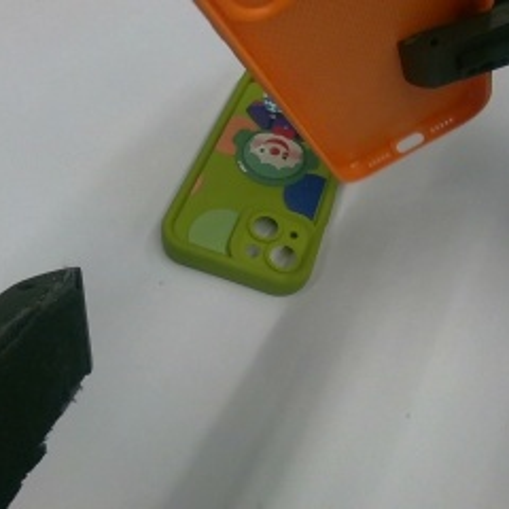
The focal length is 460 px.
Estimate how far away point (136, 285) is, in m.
0.217
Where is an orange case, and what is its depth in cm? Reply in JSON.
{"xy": [312, 47], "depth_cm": 14.9}
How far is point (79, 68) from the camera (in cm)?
28.6
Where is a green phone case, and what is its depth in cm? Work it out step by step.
Location: (247, 215)
Opposite edges: (196, 159), (324, 230)
Apparent span = √((324 - 196)² + (230 - 159)²) = 146 px
Actual span ≈ 7.7 cm
Distance = focal length · actual span / apparent span = 460 · 7.7 / 146 = 24.3 cm
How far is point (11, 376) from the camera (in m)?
0.065
